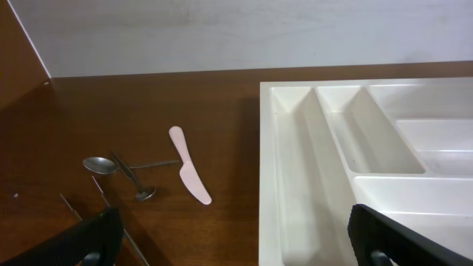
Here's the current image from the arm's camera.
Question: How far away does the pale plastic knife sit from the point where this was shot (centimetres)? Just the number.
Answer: 32.7

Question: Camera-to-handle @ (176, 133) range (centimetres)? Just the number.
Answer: 40.2

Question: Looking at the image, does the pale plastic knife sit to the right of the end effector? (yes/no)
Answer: no

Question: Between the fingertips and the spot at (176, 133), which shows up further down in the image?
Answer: the fingertips

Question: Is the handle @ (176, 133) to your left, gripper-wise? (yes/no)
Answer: yes

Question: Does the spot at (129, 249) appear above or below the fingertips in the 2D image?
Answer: below

